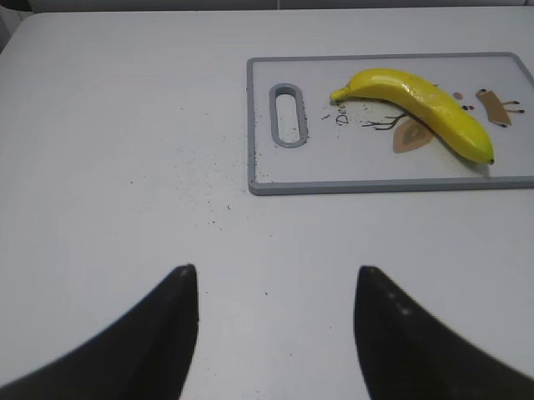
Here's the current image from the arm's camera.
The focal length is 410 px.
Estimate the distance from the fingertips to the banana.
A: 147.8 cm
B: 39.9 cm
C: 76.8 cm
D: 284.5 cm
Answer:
B
